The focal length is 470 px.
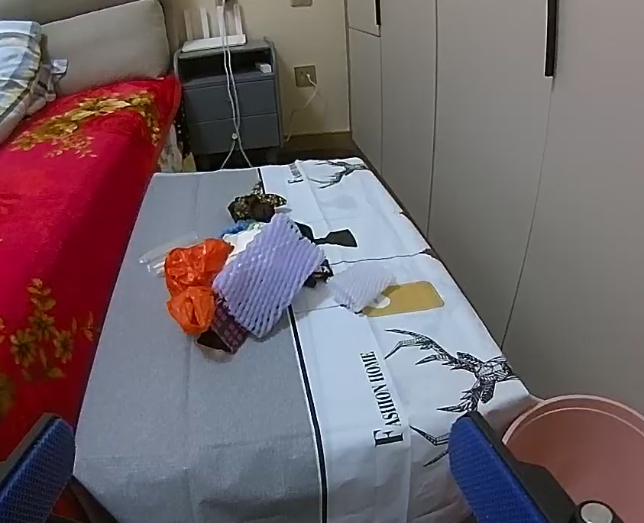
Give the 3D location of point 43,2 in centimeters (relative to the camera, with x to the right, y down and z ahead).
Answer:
(-92.6, -92.4, 124.2)

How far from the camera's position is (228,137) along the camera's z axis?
155.1 cm

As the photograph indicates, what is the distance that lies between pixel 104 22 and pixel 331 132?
1.046 meters

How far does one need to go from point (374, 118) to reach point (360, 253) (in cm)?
104.2

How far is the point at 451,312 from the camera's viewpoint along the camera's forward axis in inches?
22.72

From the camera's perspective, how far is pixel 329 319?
57.1 cm

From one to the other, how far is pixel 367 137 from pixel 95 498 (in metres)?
1.574

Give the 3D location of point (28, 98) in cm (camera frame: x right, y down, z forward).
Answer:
(-78.9, -46.6, 105.6)

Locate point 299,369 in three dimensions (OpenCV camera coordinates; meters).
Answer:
(-0.023, 0.117, 0.499)

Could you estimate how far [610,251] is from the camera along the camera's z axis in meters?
0.545

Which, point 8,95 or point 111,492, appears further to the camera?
point 8,95

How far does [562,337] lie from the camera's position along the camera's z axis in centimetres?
67.1

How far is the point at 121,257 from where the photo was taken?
27.51 inches

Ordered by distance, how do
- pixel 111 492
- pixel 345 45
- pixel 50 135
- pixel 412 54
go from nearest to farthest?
pixel 111 492
pixel 50 135
pixel 412 54
pixel 345 45

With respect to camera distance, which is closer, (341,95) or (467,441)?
(467,441)

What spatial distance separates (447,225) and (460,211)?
0.284 ft

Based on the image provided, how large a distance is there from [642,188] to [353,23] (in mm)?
1453

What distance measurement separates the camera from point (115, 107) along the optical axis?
1133 mm

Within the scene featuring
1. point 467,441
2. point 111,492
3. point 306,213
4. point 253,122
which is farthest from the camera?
point 253,122

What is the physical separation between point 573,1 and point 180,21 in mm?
1504

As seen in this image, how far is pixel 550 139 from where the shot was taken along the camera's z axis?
65.0 centimetres

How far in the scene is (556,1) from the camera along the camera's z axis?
540 mm

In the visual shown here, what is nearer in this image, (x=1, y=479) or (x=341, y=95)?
(x=1, y=479)
